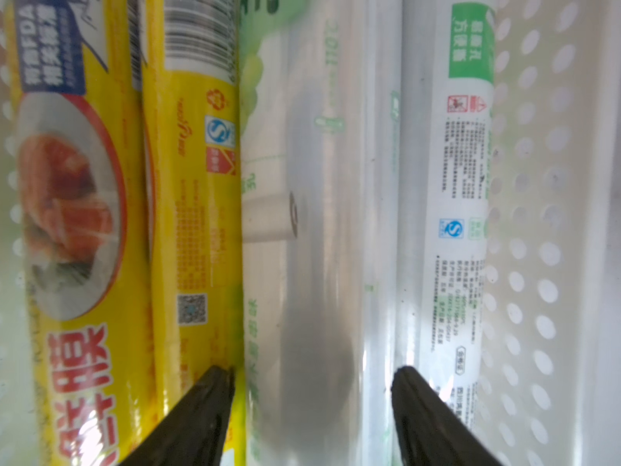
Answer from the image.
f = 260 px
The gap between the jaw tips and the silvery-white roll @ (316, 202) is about 6.0 cm.
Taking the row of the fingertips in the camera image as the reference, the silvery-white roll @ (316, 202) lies above it.
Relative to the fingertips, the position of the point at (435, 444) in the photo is lower.
